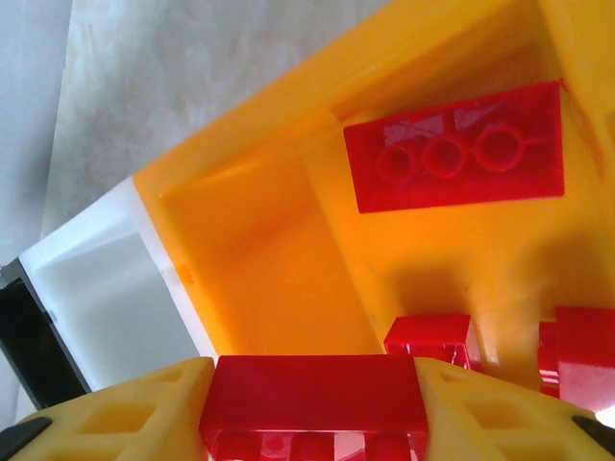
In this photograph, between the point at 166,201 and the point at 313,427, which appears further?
the point at 166,201

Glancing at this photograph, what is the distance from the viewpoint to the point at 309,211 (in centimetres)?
15.7

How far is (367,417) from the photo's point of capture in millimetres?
76

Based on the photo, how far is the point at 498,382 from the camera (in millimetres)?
76

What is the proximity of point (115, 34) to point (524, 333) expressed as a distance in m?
0.251

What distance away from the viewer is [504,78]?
11.5 centimetres

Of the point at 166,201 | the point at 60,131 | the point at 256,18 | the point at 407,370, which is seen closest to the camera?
the point at 407,370

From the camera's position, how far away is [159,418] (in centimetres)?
6.4

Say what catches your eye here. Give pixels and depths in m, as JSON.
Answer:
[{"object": "orange bin", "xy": [260, 270], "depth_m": 0.131}, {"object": "red brick", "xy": [317, 398], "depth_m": 0.079}]

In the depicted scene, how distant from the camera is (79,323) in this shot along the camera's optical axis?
0.191 metres

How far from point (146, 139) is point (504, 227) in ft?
0.653

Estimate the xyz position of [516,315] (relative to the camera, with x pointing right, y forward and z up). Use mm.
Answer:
(77, 139, -30)

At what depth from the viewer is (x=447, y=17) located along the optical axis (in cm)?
6.2

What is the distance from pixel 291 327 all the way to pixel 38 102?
0.856 feet

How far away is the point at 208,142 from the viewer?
0.094 m

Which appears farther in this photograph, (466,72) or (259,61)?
(259,61)

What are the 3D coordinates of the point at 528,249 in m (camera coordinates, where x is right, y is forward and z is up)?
(0.076, 0.130, -0.005)
